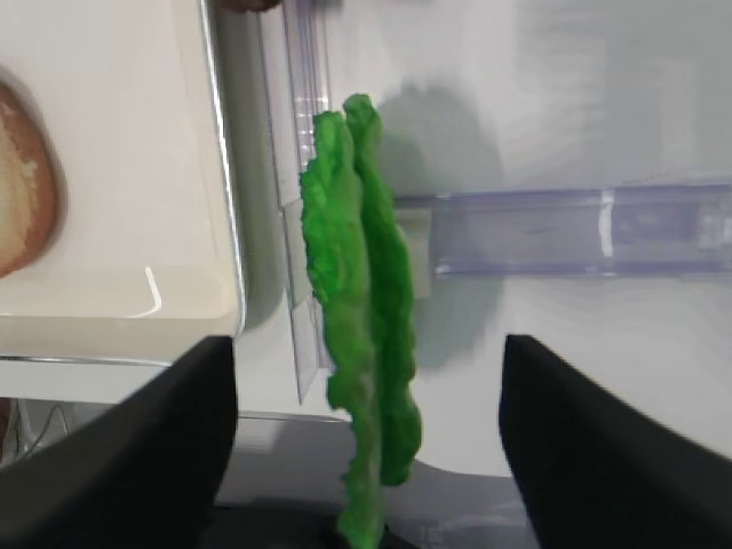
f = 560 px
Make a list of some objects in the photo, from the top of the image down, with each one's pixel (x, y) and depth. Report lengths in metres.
brown bread bun: [28, 195], 0.232 m
white tray: [143, 259], 0.251 m

